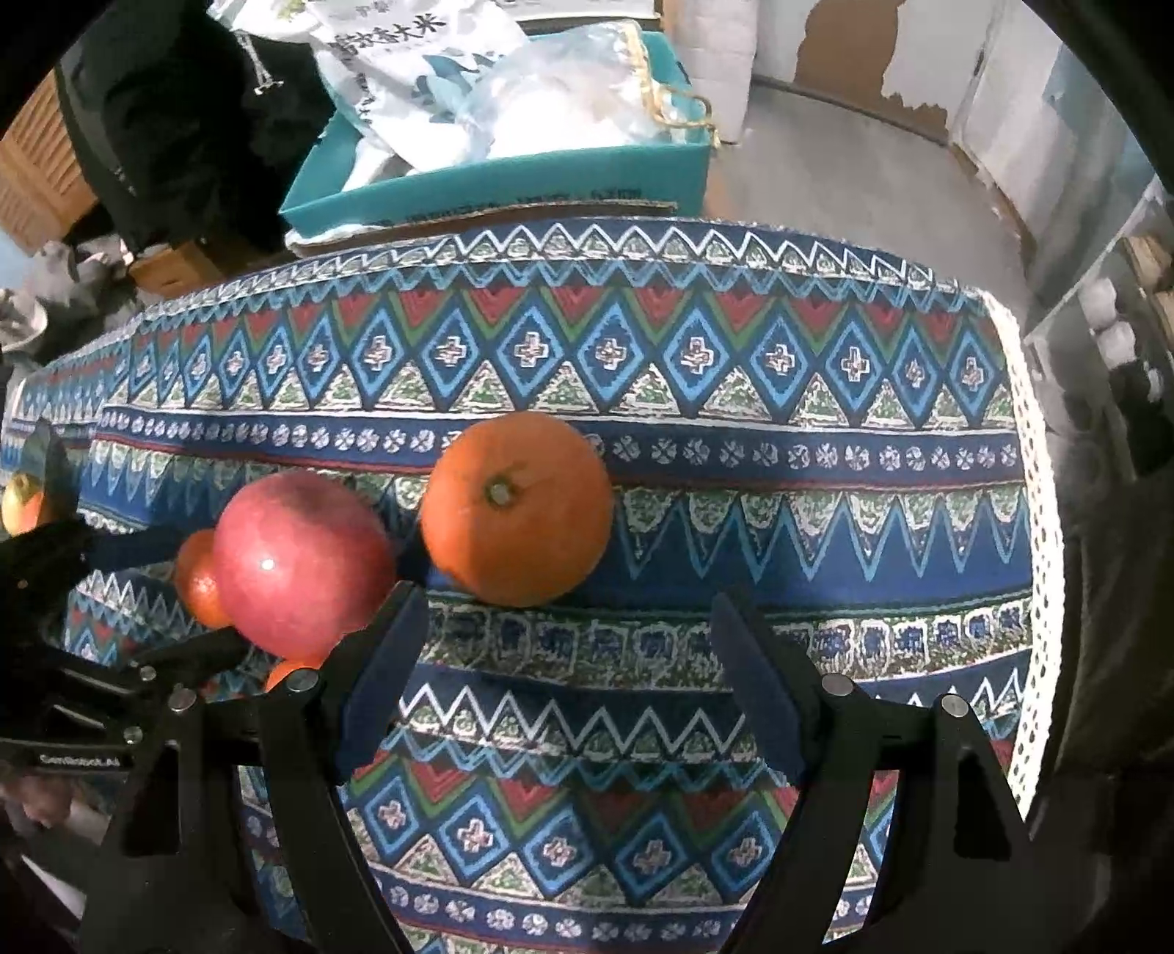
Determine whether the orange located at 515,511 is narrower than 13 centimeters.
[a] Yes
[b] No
a
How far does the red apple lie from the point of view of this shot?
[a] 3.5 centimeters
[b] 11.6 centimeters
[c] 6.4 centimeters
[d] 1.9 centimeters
b
